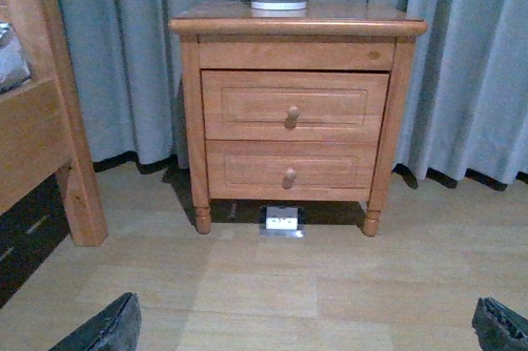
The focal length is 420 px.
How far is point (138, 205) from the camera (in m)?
1.174
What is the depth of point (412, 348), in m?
0.750
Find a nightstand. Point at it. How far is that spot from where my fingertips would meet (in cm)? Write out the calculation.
Where the fingertips would meet: at (304, 311), depth: about 10.2 cm
Nightstand: at (295, 94), depth: about 84.3 cm
Ahead = object depth - fingertip depth = 84.3 - 10.2 = 74.1 cm
Right of the fingertips: about 4.6 cm
Down from the fingertips: about -28.2 cm
Straight-line distance = sqrt(ahead^2 + right^2 + down^2) = sqrt(74.1^2 + 4.6^2 + (-28.2)^2) = 79.4 cm
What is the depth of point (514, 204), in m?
1.184
